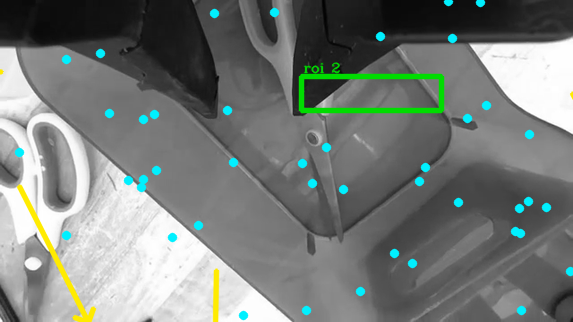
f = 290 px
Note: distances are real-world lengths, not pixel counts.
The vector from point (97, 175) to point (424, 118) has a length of 9 inches.
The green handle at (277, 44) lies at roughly 6 inches from the camera.
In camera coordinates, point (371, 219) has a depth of 8 inches.
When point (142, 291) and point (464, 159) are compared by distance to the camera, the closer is point (464, 159).
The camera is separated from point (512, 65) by 7 inches.
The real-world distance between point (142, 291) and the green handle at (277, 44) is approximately 8 inches.
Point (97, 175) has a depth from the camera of 8 inches.
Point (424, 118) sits 7 inches from the camera.
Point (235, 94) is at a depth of 7 inches.
